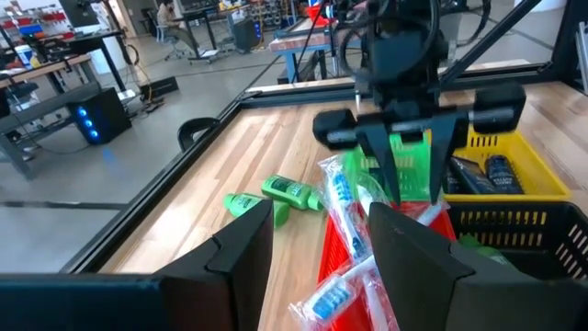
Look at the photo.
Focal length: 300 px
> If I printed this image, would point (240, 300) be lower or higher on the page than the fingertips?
Lower
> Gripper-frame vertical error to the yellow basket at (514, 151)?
5.2 cm down
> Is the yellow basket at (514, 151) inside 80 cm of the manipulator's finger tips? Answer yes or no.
Yes
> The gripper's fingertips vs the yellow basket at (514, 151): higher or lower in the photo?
Lower
